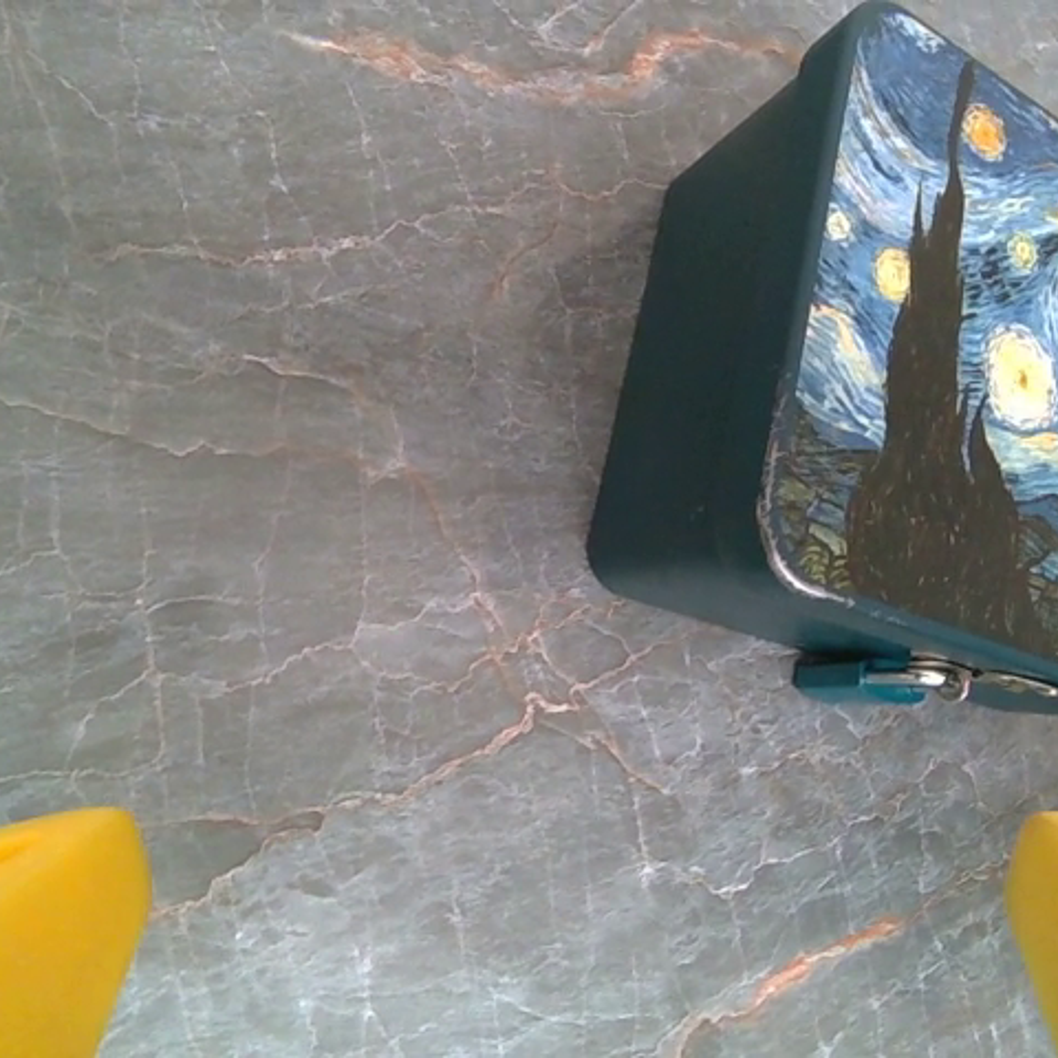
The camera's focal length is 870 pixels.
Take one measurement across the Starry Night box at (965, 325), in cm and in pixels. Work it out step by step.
Physical span ≈ 14.3 cm
Opposite edges: (928, 691), (991, 73)
Span in pixels = sqrt((991 - 928)^2 + (691 - 73)^2) = 621 px
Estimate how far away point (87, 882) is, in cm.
8.5
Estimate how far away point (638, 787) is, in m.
0.221
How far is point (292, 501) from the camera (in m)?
0.191
